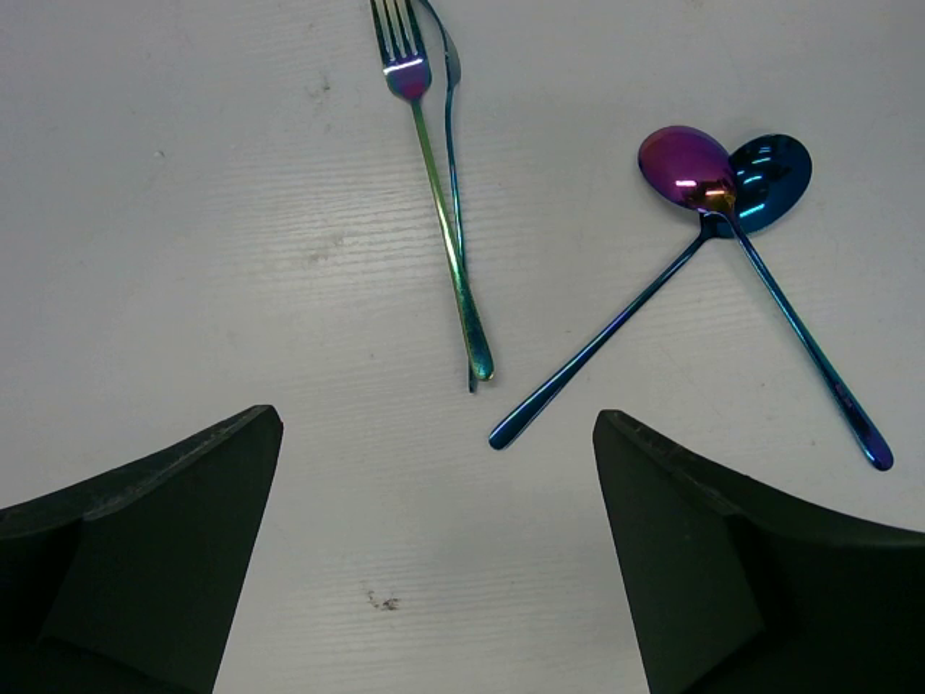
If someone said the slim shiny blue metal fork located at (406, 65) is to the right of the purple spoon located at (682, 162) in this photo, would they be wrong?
yes
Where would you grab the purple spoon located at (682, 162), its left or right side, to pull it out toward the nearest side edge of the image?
right
